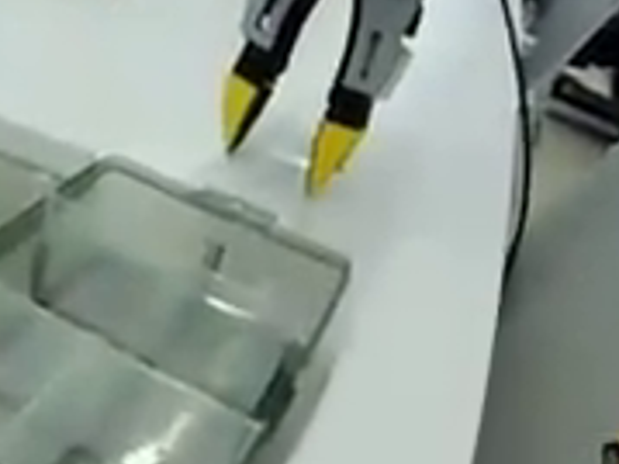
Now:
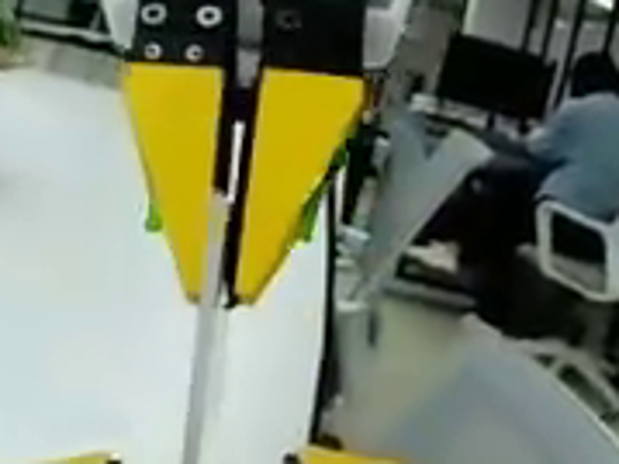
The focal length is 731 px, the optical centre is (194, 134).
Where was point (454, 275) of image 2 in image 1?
[608, 102]
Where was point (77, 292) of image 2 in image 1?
hidden
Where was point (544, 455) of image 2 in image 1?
out of view
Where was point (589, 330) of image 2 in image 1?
out of view
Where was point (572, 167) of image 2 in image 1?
out of view
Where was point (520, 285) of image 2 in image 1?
out of view
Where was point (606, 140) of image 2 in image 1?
out of view
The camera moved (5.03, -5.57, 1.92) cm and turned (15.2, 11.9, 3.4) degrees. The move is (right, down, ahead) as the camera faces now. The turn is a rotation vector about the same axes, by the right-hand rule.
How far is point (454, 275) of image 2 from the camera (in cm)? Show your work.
In image 1: (608, 102)
Lens distortion: too large to triangulate
Depth ≈ 280.7 cm
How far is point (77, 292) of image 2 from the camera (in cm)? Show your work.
In image 1: hidden, so can't triangulate
Depth ≈ 63.7 cm
